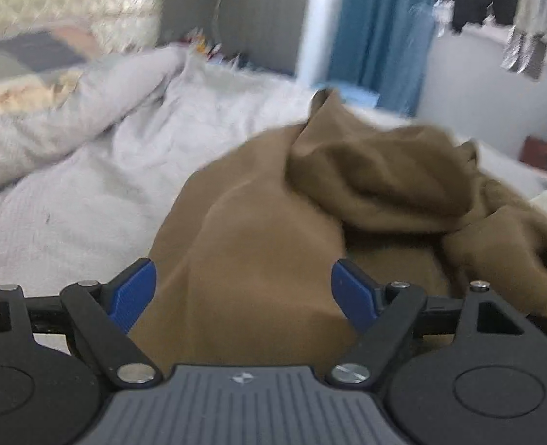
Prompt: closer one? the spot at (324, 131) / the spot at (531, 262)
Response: Pretty sure it's the spot at (531, 262).

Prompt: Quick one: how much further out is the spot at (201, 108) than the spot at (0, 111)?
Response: Roughly 0.341 m farther from the camera.

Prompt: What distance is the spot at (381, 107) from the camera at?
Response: It's roughly 1.601 m from the lens.

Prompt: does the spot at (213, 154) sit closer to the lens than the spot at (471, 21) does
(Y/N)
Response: Y.

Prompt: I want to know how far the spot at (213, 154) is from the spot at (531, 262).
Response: The distance is about 0.470 m.

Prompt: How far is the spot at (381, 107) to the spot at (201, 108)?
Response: About 1.138 m, straight-line.

